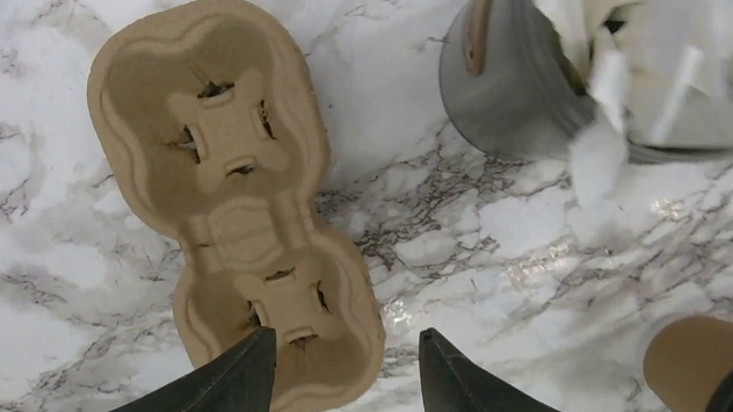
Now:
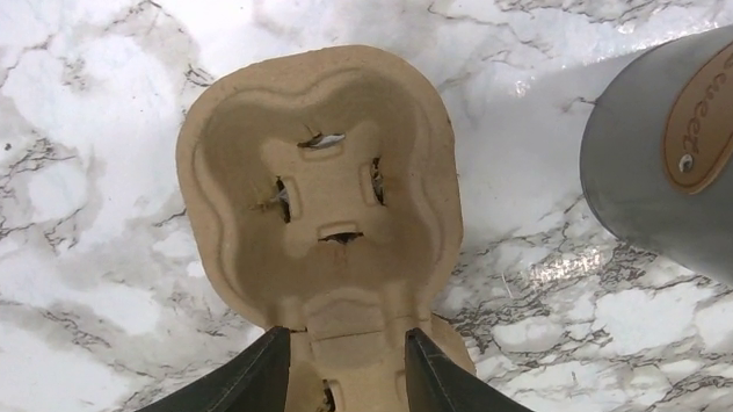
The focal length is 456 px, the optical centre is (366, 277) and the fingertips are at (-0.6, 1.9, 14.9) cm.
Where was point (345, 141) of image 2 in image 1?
[234, 88]
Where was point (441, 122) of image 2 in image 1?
[290, 50]
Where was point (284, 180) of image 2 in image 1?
[190, 127]
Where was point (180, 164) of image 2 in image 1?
[91, 108]
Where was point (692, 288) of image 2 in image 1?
[558, 191]
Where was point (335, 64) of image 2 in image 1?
[200, 13]
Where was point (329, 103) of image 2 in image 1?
[205, 48]
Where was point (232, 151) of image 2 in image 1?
[138, 100]
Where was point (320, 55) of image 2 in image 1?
[188, 7]
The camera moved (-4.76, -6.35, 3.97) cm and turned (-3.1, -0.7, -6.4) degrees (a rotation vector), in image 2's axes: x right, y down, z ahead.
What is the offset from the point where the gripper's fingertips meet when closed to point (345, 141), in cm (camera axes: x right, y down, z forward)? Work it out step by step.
In image 1: (234, 88)
Lens distortion: small
Corrected for the turn = (234, 88) rotated by (3.1, 0.7, 6.4) degrees = (260, 45)
Shift in y = 45 − 141 = -96 px
Pixels from centre = 45 − 277 = -232 px
Depth = (focal length × move down − pixels from centre × move ahead) ÷ shift = (456 × (-6.35) − (-232) × 3.97) ÷ (-96) = (-2895.6 − (-921.04)) ÷ (-96) = -1974.56 ÷ (-96) = 20.6 cm
Right of the camera = (x − centre x) × depth ÷ focal length = (345 − 366) × 20.6 ÷ 456 = -0.9 cm
Down from the camera = (y − centre y) × depth ÷ focal length = (141 − 277) × 20.6 ÷ 456 = -6.1 cm
Offset = (right, down, depth) − fingertips = (-0.9, -6.1, 20.6) − (-0.6, 1.9, 14.9) = (-0.3, -8.0, 5.7) cm
Between the fingers? no
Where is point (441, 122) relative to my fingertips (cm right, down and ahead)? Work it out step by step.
In image 1: (290, 50)
Lens distortion: small
Corrected for the turn = (290, 50) rotated by (3.1, 0.7, 6.4) degrees = (321, 12)
Shift in x = 321 − 441 = -120 px
Pixels from centre = 321 − 366 = -45 px
Depth = (focal length × move right − pixels from centre × move ahead) ÷ shift = (456 × (-4.76) − (-45) × 3.97) ÷ (-120) = (-2170.56 − (-178.65)) ÷ (-120) = -1991.91 ÷ (-120) = 16.6 cm
Right of the camera = (x − centre x) × depth ÷ focal length = (441 − 366) × 16.6 ÷ 456 = 2.7 cm
Down from the camera = (y − centre y) × depth ÷ focal length = (122 − 277) × 16.6 ÷ 456 = -5.6 cm
Offset = (right, down, depth) − fingertips = (2.7, -5.6, 16.6) − (-0.6, 1.9, 14.9) = (3.3, -7.5, 1.7) cm
Between the fingers? no
